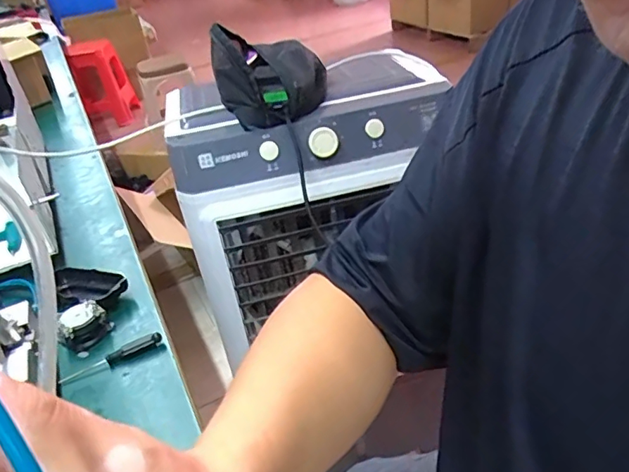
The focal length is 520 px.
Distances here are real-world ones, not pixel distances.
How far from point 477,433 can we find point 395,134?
0.49 metres

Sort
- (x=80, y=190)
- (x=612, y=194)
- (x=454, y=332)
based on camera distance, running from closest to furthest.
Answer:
(x=612, y=194)
(x=454, y=332)
(x=80, y=190)

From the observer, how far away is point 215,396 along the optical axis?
141.8 centimetres

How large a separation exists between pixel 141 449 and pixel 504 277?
19.5 cm

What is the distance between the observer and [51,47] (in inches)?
79.89

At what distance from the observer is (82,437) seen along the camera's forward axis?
15.5 cm

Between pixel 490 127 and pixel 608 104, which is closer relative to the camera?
pixel 608 104

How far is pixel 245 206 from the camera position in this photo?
2.367ft

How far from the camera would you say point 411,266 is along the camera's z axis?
33.9 centimetres

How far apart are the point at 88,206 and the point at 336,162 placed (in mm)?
444

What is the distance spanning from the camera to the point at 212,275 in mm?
791

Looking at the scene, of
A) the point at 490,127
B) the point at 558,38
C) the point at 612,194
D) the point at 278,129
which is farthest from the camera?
the point at 278,129

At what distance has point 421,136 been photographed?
73.8 cm

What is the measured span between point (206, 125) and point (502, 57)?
52.0 centimetres

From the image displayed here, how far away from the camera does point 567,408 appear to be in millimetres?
246

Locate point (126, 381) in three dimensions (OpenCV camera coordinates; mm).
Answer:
(-193, 149, 536)

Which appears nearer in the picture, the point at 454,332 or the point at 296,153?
the point at 454,332

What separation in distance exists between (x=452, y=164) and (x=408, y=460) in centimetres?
37.5

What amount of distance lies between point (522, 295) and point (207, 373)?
4.361 ft

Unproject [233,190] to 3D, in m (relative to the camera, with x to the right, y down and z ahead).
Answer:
(-0.110, -0.062, 0.712)

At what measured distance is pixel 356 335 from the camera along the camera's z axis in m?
0.35

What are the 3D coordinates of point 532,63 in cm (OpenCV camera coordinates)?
(11.2, -8.9, 27.0)

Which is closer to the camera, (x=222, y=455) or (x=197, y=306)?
(x=222, y=455)
